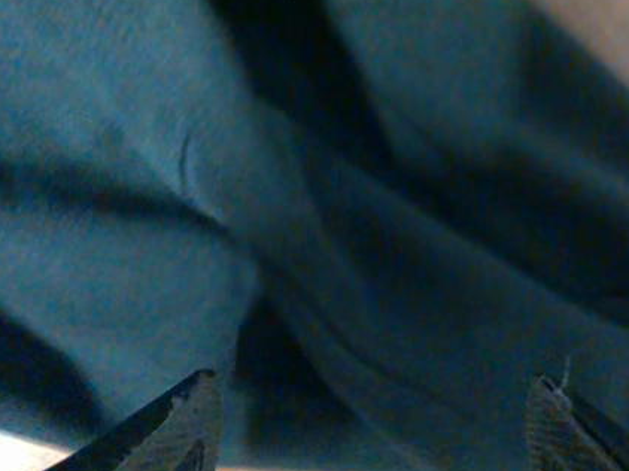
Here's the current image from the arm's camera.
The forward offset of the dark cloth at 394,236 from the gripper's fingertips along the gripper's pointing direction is 0.046 meters.
